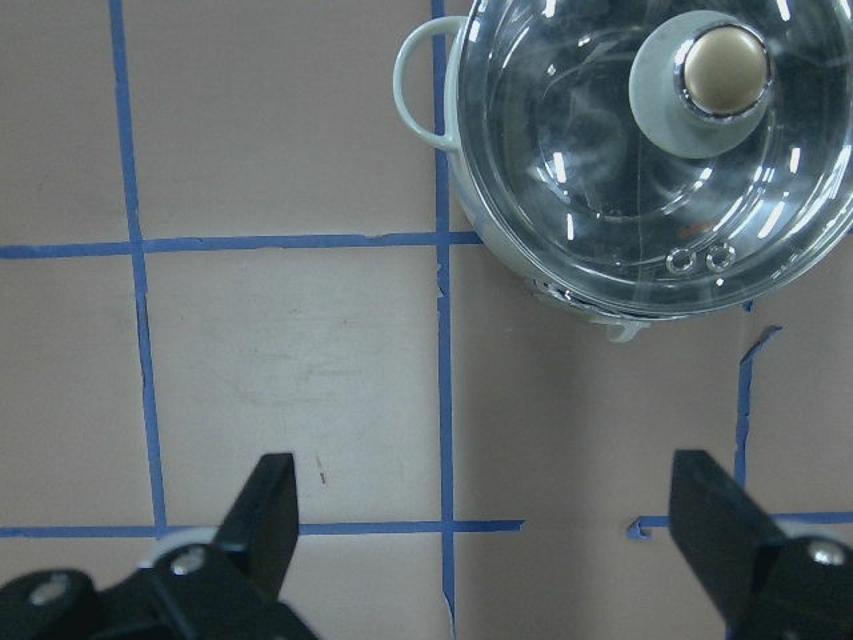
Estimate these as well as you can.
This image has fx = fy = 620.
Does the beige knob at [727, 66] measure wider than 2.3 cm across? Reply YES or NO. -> YES
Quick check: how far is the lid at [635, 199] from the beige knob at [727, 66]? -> Just about 13.3 cm.
